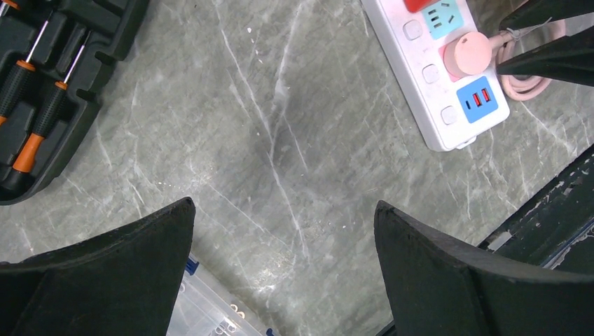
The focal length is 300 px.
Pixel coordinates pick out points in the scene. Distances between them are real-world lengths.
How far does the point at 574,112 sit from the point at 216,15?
0.390 metres

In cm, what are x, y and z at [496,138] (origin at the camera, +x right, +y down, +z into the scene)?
(21.4, -3.3, 32.0)

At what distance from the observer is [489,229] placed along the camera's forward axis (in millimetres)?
329

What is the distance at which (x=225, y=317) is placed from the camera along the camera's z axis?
255mm

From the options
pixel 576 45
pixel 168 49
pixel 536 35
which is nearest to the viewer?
pixel 576 45

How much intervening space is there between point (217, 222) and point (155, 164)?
0.078 meters

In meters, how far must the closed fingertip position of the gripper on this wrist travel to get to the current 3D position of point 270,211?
0.149

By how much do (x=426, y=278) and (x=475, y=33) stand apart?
0.252m

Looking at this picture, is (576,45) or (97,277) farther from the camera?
(576,45)

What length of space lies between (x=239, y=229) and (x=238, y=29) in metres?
0.187

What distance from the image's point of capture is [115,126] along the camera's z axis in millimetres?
270

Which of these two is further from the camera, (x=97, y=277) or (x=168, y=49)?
(x=168, y=49)

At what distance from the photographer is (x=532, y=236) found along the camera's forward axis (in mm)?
335

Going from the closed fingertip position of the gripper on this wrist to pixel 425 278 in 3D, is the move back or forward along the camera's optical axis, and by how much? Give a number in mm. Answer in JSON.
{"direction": "back", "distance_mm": 61}

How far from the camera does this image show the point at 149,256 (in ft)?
0.337

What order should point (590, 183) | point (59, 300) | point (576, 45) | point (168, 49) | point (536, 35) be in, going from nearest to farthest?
point (59, 300) → point (576, 45) → point (168, 49) → point (536, 35) → point (590, 183)

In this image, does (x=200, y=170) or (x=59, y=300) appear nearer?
(x=59, y=300)

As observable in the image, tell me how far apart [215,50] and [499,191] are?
32.7cm

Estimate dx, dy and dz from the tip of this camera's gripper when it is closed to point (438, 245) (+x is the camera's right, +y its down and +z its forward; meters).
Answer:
(0.049, 0.005, -0.059)

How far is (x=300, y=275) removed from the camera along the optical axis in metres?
0.306

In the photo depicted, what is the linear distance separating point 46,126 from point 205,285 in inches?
7.18

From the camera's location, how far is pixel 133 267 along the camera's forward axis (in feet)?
0.305

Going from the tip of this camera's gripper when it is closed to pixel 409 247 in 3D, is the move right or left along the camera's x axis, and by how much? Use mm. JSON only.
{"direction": "right", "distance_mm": 44}

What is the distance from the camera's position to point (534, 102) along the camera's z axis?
0.321 metres

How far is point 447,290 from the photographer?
3.01 inches

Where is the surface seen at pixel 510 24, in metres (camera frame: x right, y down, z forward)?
(0.181, -0.123, 0.253)

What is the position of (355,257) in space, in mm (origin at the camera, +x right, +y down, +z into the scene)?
(61, 91, 312)
